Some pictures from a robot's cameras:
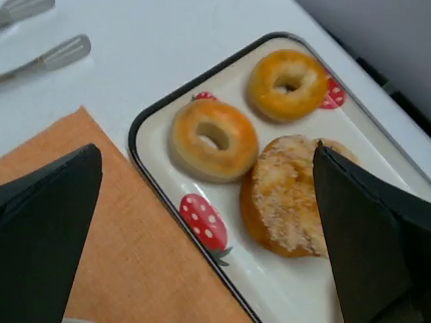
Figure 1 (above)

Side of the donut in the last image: right.
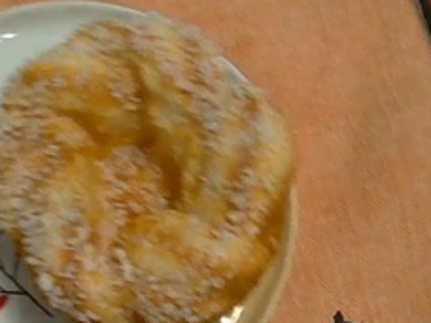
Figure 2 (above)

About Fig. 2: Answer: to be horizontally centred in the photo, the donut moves right.
